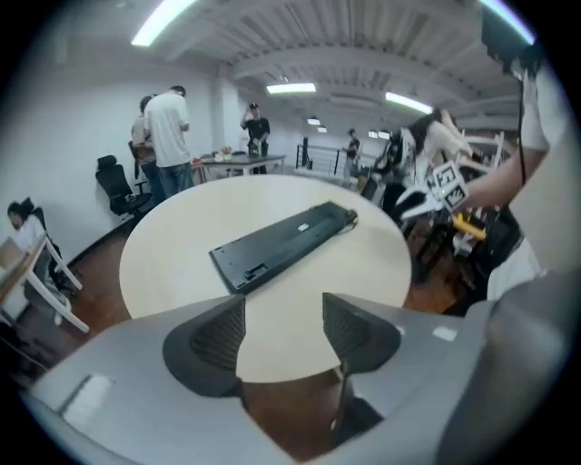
- distant one of the keyboard, pixel (348, 347): The keyboard.
- distance between pixel (187, 235) and pixel (361, 212): 23.1 inches.
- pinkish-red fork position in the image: Pinkish-red fork not found.
- camera-to-pixel (212, 236) distance: 12.4 inches.
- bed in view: False.
